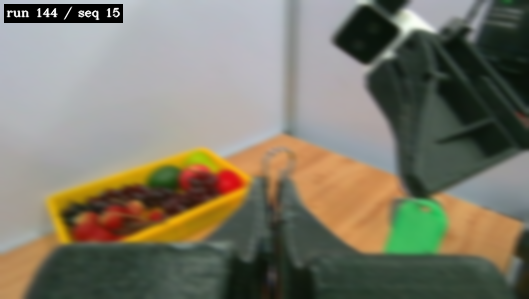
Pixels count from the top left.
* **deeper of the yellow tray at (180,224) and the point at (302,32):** point at (302,32)
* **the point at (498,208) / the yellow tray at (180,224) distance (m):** 0.748
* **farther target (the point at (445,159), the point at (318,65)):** point at (318,65)
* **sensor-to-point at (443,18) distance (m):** 0.699
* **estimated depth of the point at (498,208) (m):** 0.746
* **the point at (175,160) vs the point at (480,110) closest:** point at (480,110)
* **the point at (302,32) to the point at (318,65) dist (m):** 0.117
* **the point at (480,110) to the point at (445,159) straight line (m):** 0.051
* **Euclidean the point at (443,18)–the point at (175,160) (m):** 0.726
